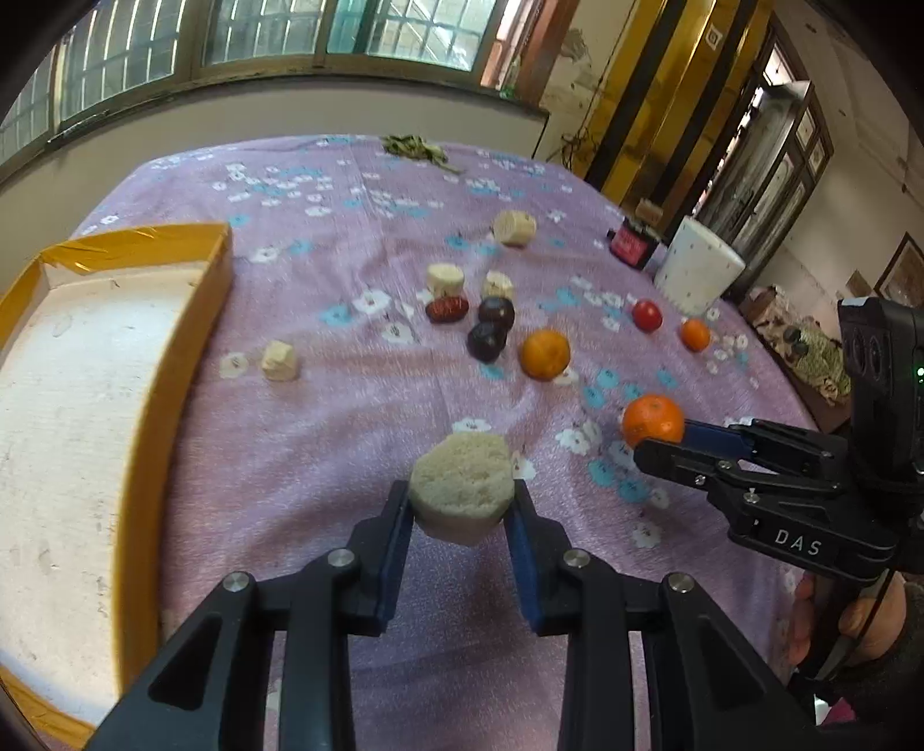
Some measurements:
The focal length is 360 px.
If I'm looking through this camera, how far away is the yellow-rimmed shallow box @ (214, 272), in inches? ~6.8 inches
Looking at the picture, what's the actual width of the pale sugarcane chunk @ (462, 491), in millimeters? ~31 millimeters
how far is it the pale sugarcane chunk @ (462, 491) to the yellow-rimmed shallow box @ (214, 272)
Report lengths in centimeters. ~19.8 centimeters
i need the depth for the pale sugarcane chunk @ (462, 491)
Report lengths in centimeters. ~9.8 centimeters
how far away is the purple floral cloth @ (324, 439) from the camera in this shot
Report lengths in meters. ~0.164 meters
